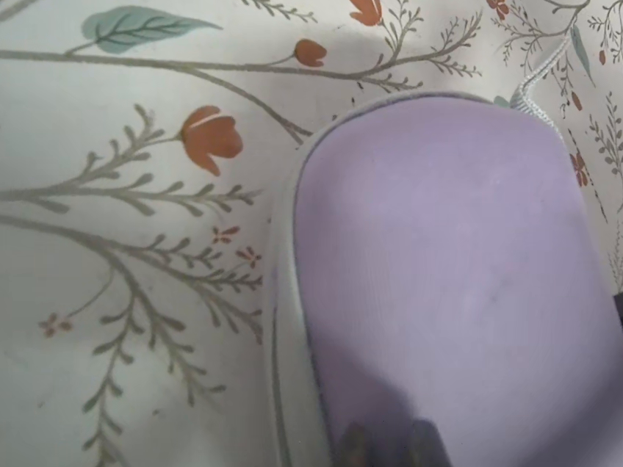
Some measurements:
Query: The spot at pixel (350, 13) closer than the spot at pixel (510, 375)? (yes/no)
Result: No
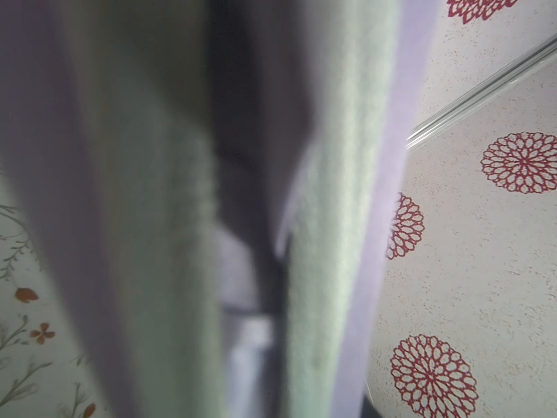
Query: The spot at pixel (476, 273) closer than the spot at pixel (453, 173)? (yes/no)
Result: Yes
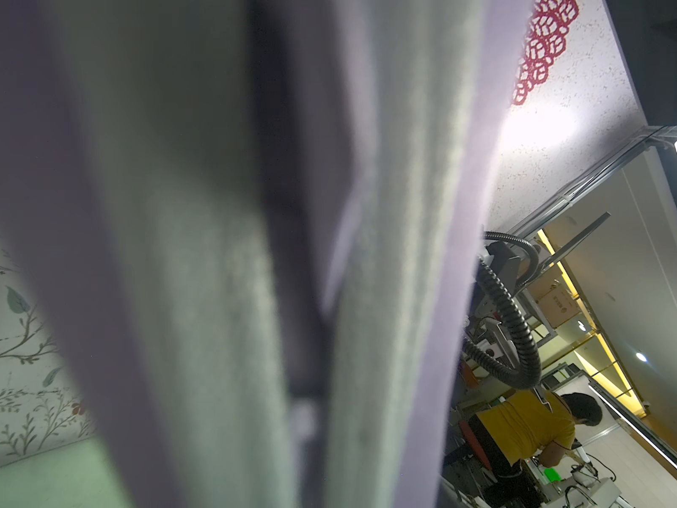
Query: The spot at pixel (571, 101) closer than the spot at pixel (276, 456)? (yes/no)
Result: No
